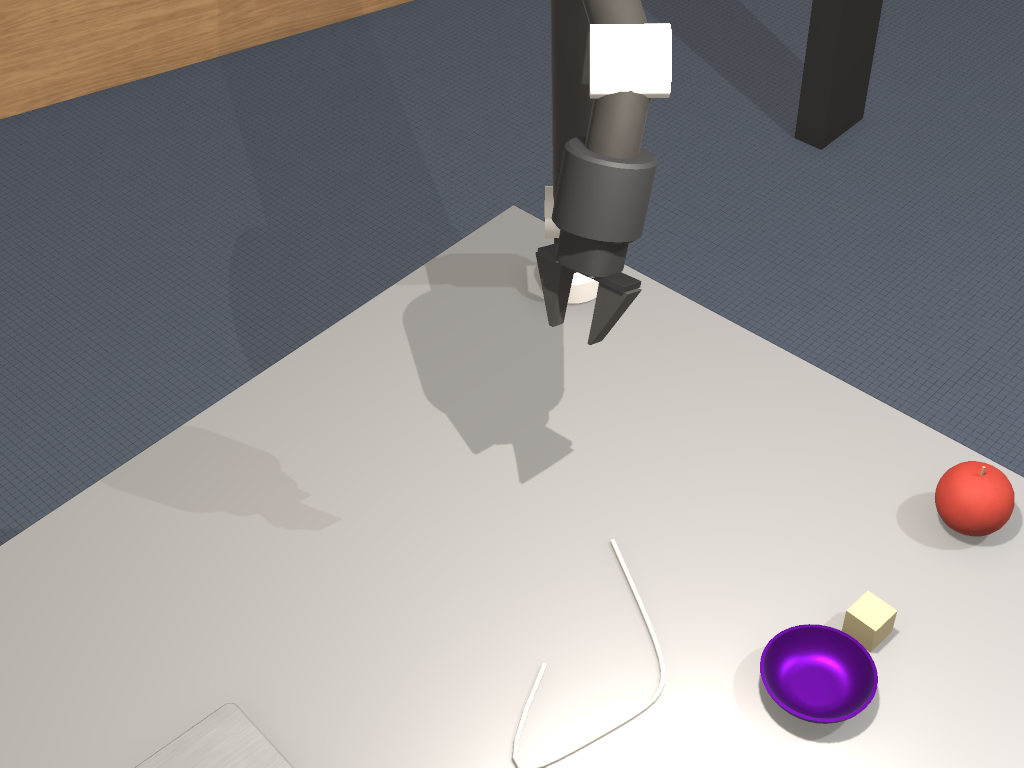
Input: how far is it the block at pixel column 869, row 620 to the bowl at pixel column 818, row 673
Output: 0.06m
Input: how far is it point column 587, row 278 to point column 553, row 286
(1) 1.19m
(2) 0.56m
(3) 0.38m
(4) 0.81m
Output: (3) 0.38m
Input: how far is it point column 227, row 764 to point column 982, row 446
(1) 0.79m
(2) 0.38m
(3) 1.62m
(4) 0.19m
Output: (3) 1.62m
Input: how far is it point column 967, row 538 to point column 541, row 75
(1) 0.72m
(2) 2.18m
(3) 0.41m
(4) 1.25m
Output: (2) 2.18m
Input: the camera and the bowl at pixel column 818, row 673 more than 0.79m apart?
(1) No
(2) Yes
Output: (2) Yes
